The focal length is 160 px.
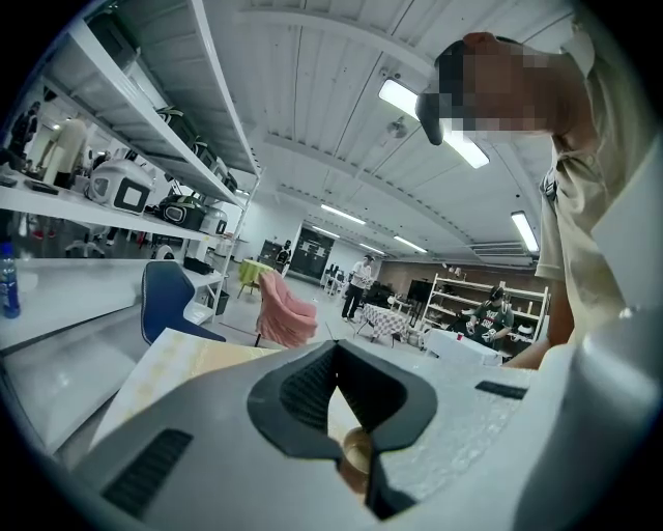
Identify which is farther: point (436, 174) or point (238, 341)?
point (436, 174)

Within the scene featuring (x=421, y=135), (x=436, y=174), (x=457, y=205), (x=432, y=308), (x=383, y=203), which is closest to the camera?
(x=421, y=135)

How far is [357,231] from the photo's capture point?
474.6cm

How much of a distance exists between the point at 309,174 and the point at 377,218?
2.226 meters

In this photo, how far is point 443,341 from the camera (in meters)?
1.575

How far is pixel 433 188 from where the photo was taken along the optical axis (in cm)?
222.4

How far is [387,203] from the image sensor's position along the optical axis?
3.316 meters

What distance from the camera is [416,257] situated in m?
4.791

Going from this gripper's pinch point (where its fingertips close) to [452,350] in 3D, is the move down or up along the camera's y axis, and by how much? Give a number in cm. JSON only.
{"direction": "down", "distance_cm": 97.0}

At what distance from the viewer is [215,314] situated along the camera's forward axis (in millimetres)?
1770

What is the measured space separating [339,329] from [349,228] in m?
2.969

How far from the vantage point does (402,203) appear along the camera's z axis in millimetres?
2790

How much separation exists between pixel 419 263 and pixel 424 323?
1.923 metres

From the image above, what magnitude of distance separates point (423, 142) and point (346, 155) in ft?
3.984

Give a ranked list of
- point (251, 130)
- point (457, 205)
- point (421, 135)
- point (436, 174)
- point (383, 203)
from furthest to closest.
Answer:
point (383, 203) → point (457, 205) → point (436, 174) → point (251, 130) → point (421, 135)

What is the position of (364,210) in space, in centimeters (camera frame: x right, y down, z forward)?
(85.3, -147.6, 412.8)

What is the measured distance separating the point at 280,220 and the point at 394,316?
161.21 inches

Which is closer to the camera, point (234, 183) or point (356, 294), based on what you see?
point (234, 183)

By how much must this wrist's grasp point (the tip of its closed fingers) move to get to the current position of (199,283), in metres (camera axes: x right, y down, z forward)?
(-1.201, 0.126, 1.030)

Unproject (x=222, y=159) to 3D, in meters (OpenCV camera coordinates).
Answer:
(-1.242, -1.171, 1.338)

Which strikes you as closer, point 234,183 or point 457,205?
point 234,183

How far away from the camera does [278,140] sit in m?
2.141

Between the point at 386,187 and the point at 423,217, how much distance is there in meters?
1.062

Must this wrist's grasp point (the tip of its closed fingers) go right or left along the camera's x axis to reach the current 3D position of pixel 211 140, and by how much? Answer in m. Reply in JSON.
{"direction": "left", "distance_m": 1.120}

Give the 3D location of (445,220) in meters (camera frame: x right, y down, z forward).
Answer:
(2.489, -0.954, 2.950)

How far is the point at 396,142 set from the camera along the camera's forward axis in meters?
1.674

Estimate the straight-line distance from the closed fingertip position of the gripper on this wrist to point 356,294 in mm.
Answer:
3744
